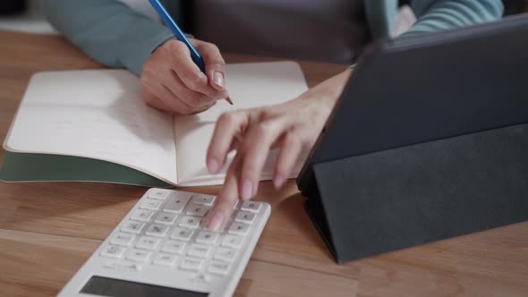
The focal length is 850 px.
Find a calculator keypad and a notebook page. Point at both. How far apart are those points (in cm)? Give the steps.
Calculator keypad: at (181, 233), depth ≈ 58.9 cm
Notebook page: at (94, 122), depth ≈ 68.4 cm
Difference across the image ≈ 11.4 cm
Depth difference = 68.4 − 58.9 = 9.5 cm
Total distance = √(difference across the image² + depth difference²) = √(11.4² + 9.5²) = 14.8 cm
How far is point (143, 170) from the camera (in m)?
0.637
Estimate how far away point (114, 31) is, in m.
0.857
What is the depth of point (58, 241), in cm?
60.7
